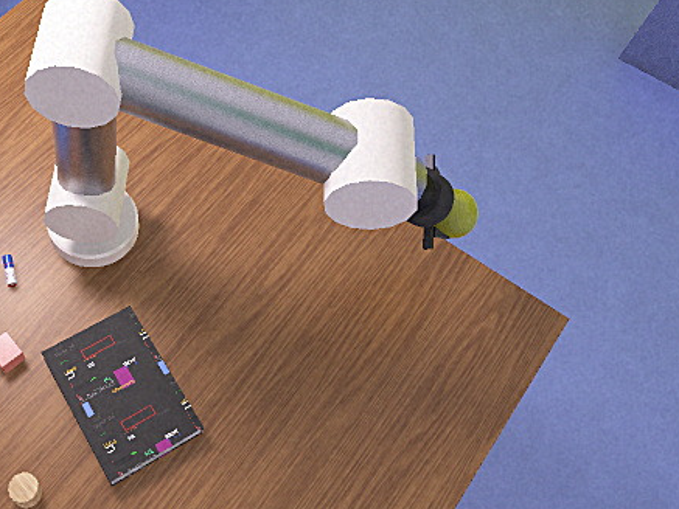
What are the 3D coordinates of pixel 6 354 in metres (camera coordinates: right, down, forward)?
(-0.460, 0.141, 1.036)

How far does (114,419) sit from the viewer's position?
3.362 ft

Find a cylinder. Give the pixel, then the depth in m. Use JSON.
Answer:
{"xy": [25, 489], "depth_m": 0.954}

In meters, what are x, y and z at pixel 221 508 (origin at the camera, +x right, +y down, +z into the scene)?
(-0.155, 0.333, 1.027)

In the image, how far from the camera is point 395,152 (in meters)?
0.901

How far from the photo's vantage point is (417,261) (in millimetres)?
1260

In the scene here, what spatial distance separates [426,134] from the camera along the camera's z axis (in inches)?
99.16

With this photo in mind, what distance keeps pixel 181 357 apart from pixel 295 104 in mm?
425

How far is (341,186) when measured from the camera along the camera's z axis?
2.903 ft

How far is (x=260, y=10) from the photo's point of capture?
265.6cm

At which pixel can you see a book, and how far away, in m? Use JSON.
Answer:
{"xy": [121, 394], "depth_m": 1.042}

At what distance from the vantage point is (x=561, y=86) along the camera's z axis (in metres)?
2.709

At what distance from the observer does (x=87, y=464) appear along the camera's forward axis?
3.335 ft
